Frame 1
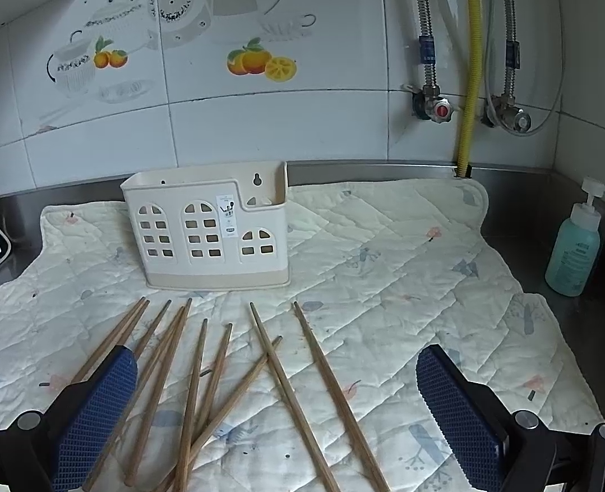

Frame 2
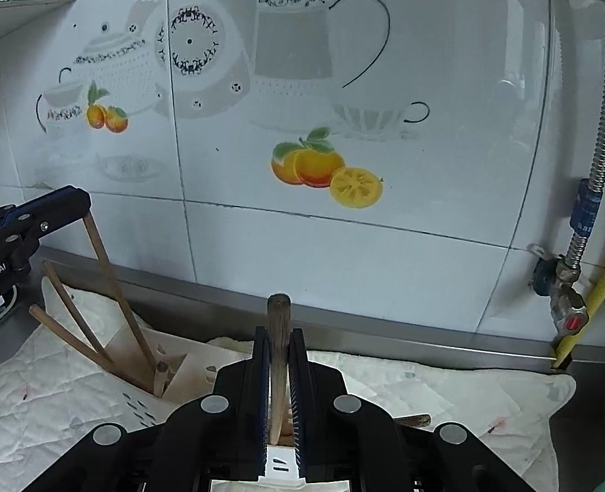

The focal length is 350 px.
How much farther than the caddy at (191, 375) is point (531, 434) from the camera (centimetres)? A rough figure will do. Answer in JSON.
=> {"estimate_cm": 5}
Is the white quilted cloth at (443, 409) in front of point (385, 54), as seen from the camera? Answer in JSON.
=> {"estimate": false}
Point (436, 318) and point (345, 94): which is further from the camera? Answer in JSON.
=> {"estimate": "point (436, 318)"}
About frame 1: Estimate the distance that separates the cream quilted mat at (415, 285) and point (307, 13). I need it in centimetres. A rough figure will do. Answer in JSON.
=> {"estimate_cm": 40}
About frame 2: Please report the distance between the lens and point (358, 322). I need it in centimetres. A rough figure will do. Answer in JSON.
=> {"estimate_cm": 36}
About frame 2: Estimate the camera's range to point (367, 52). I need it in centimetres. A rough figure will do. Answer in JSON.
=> {"estimate_cm": 24}
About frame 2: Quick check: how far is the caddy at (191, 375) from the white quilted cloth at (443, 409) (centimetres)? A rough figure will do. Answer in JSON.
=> {"estimate_cm": 29}
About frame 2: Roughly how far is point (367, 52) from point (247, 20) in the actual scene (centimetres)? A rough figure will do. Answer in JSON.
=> {"estimate_cm": 10}
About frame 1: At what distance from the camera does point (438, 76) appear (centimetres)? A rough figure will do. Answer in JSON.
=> {"estimate_cm": 44}
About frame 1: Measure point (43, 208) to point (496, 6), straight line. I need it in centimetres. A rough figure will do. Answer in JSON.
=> {"estimate_cm": 86}
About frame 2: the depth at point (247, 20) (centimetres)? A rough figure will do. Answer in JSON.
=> {"estimate_cm": 24}
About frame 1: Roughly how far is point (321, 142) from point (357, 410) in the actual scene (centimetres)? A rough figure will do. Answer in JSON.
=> {"estimate_cm": 38}
